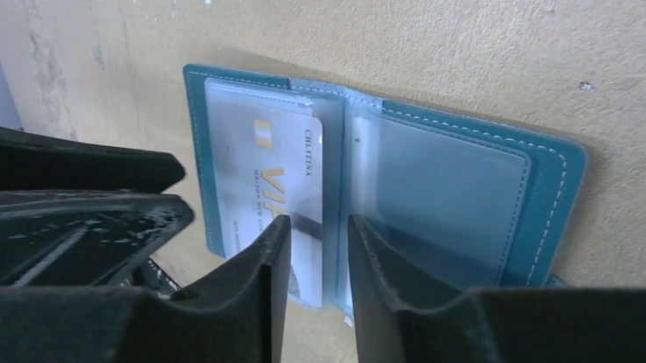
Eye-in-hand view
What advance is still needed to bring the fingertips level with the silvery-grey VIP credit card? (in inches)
1in.
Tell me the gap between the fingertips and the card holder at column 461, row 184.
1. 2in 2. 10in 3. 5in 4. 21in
1
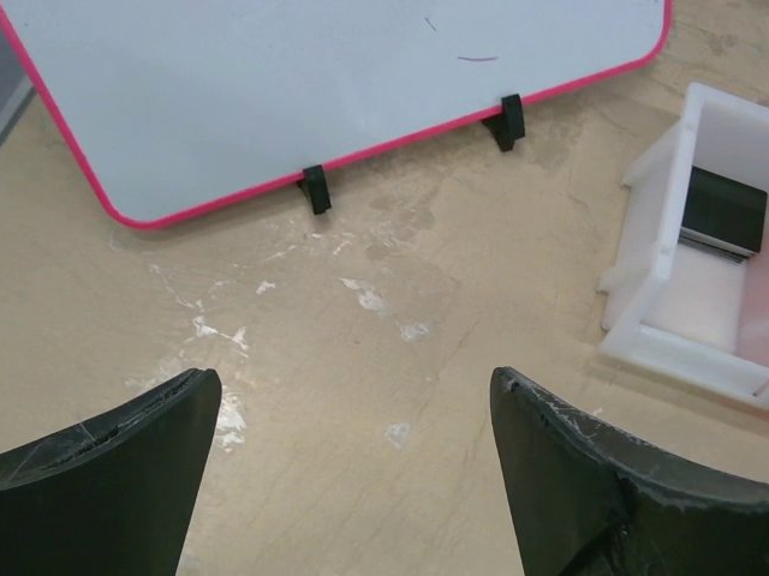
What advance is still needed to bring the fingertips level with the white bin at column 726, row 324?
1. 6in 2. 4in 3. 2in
1
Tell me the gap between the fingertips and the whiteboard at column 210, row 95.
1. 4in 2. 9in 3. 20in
2
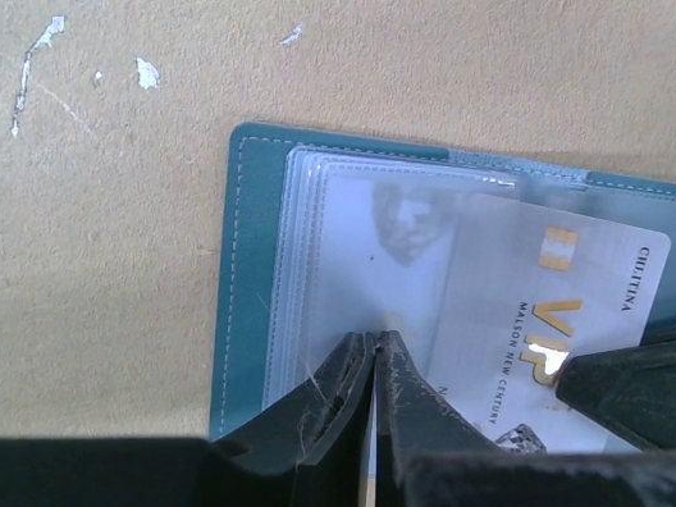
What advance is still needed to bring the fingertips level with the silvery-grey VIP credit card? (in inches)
1in.
